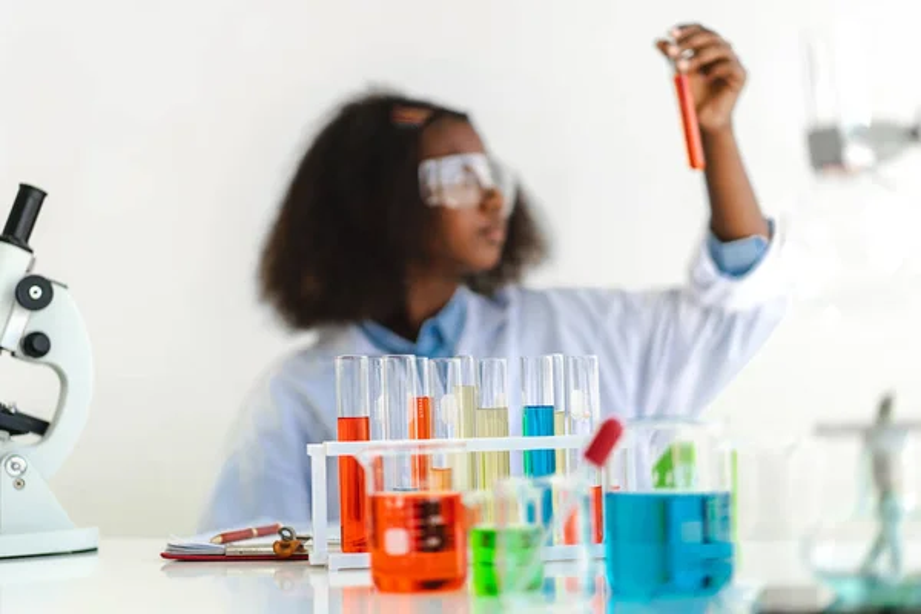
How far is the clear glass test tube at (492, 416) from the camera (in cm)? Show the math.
Edge pixels: (488, 359), (491, 489)
Physical span across the view: about 9.8 cm
Span in pixels = sqrt((491 - 488)^2 + (489 - 359)^2) = 130 px
Focal length: about 2330 px
Depth = focal length * physical span / span in pixels = 2330 * 9.8 / 130 = 175.6 cm
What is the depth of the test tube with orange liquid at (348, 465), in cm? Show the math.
Edge pixels: (352, 354), (355, 552)
Physical span across the view: about 14.7 cm
Span in pixels = sqrt((355 - 352)^2 + (552 - 354)^2) = 198 px
Depth = focal length * physical span / span in pixels = 2330 * 14.7 / 198 = 173.0 cm
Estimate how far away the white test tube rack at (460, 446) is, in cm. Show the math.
Edge pixels: (306, 451), (587, 442)
Physical span across the view: about 20.5 cm
Span in pixels = sqrt((587 - 306)^2 + (451 - 442)^2) = 281 px
Depth = focal length * physical span / span in pixels = 2330 * 20.5 / 281 = 170.0 cm
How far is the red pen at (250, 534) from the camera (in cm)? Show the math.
Edge pixels: (210, 540), (282, 527)
Physical span across the view: about 5.9 cm
Span in pixels = sqrt((282 - 210)^2 + (540 - 527)^2) = 73 px
Depth = focal length * physical span / span in pixels = 2330 * 5.9 / 73 = 188.3 cm
